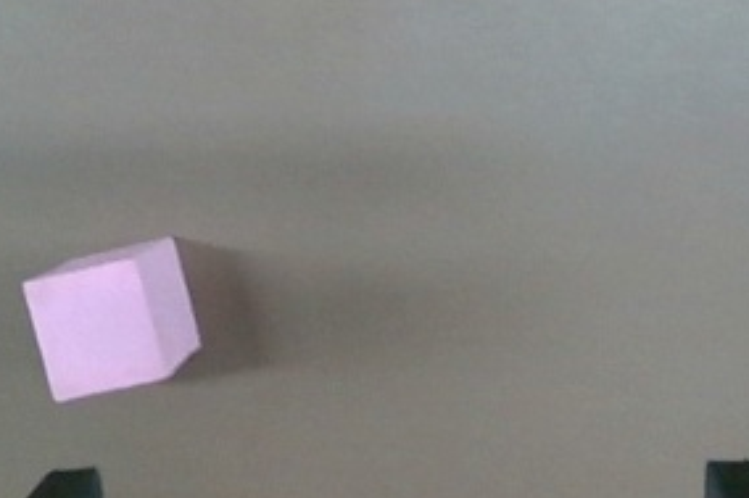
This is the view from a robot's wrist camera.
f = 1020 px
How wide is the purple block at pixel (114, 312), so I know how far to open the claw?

8.0 centimetres

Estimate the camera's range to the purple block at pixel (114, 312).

50.4 centimetres

